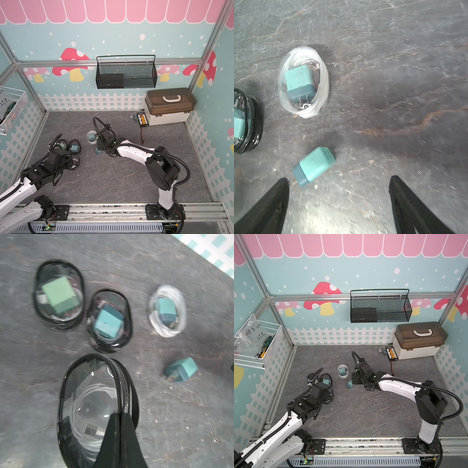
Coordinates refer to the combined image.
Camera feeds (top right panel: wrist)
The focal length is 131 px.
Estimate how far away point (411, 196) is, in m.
0.07
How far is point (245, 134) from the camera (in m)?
0.21
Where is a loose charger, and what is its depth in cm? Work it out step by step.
Location: (315, 166)
Edges: (305, 156), (320, 174)
Size in pixels = √((320 − 305)² + (174 − 156)²) = 23 px
Physical size ≈ 2.8 cm
Distance = focal length × physical size ÷ size in pixels = 131 × 2.8 ÷ 23 = 15.9 cm
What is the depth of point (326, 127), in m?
0.21
